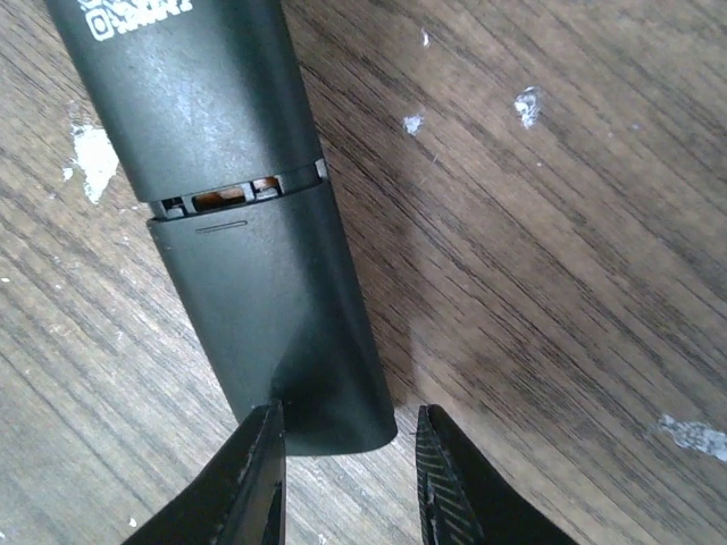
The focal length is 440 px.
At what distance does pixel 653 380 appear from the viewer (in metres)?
0.093

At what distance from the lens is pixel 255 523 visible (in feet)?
0.247

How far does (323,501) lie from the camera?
0.121 m

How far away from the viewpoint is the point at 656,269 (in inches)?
3.51

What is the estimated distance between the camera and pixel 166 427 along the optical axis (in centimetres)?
13.2

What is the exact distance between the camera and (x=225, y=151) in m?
0.076

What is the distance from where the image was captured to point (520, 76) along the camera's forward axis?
9.0 cm

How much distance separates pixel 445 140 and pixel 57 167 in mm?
110

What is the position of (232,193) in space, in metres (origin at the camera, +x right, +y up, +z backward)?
(-0.024, 0.014, -0.081)

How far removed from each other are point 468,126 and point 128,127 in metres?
0.066

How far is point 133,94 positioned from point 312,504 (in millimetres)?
109

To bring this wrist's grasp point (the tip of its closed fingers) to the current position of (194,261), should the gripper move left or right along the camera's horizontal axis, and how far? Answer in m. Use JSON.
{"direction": "left", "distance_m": 0.034}

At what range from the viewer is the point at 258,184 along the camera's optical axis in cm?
8.0

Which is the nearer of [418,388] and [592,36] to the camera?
[592,36]

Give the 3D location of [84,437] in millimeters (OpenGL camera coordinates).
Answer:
(-90, -54, -142)

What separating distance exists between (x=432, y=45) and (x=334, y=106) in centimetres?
2.5

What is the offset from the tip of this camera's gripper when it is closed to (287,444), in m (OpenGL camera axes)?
(-0.018, -0.005, -0.006)

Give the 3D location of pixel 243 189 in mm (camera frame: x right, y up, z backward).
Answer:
(-21, 15, -80)

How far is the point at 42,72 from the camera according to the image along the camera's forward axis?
0.398 feet

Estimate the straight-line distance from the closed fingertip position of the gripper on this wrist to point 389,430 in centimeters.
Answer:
0.8

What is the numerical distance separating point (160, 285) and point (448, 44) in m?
0.095

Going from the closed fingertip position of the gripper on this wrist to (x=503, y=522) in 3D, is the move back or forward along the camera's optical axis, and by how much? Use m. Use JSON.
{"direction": "back", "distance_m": 0.042}

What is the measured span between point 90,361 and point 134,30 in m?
0.105
